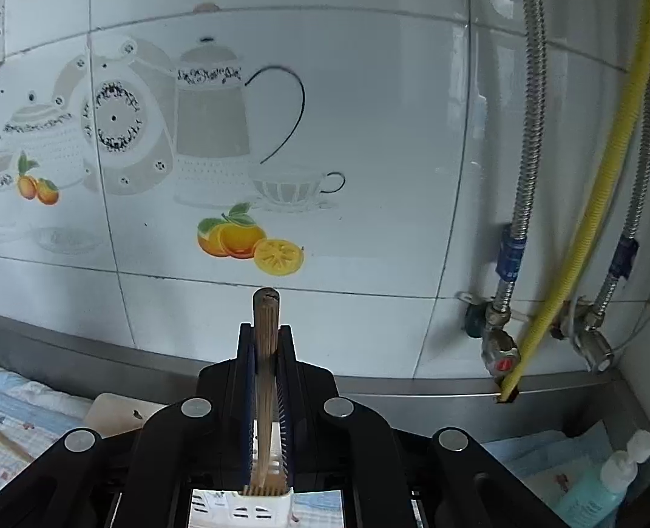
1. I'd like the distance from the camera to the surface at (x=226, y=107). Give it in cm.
~27.6 cm
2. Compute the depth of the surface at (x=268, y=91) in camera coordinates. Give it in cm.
~27.1 cm
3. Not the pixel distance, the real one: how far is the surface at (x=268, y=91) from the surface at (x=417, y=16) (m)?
~0.137 m
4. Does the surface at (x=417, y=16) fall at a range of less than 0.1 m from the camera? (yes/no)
no
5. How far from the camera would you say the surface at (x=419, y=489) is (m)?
~0.070 m
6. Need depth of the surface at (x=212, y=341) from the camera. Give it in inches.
~15.3 in
